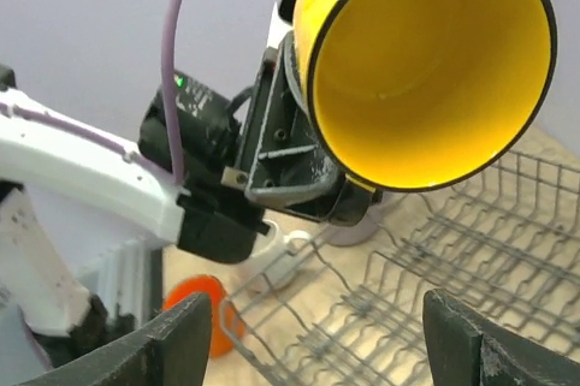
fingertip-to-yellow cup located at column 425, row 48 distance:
13.8 centimetres
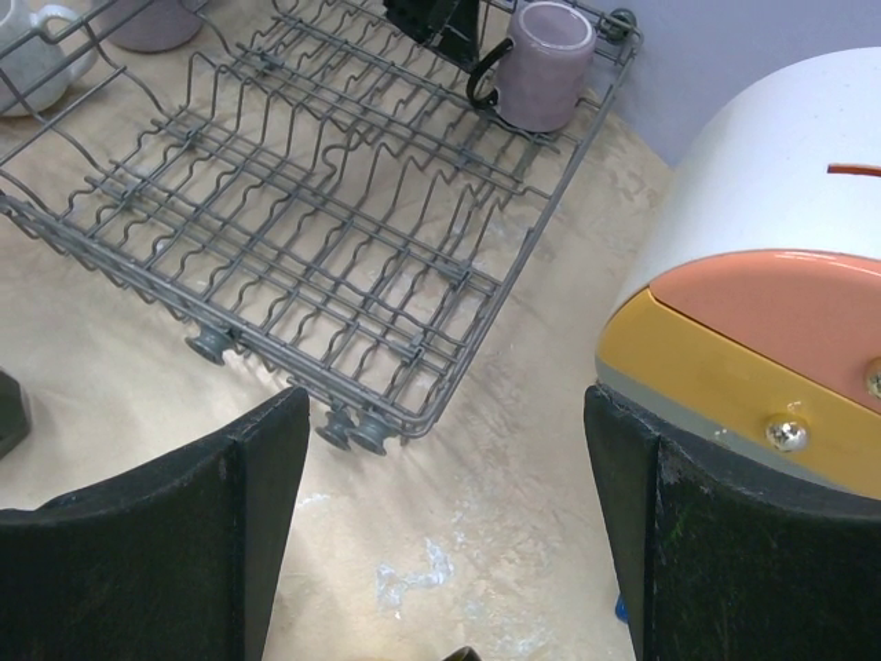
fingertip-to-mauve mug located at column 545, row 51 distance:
42.9 centimetres
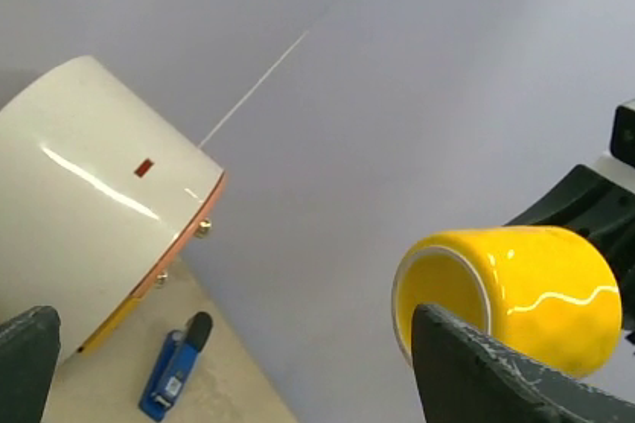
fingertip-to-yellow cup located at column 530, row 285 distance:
18.9 centimetres
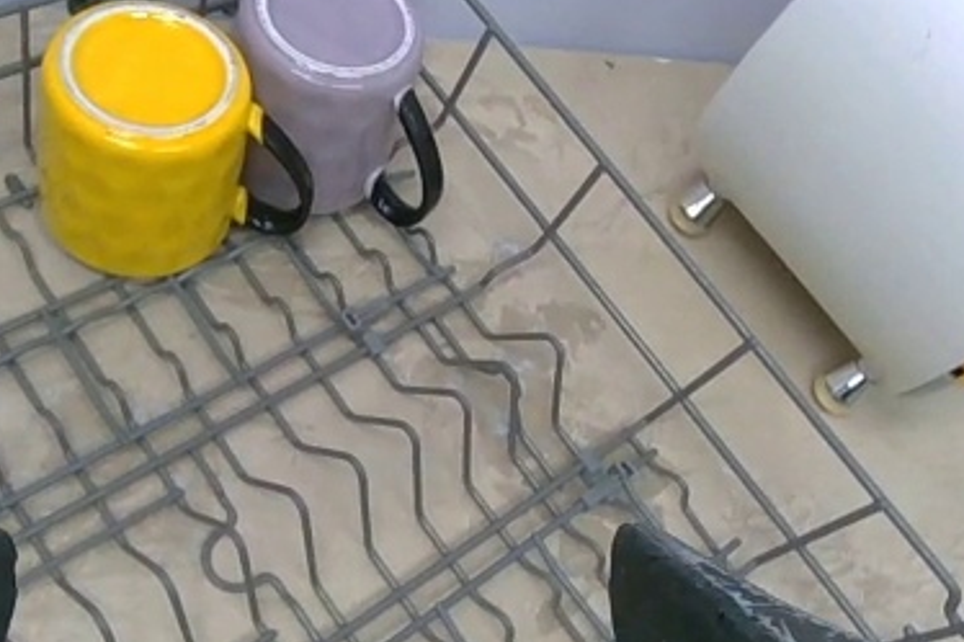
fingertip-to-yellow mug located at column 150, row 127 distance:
27.2 centimetres
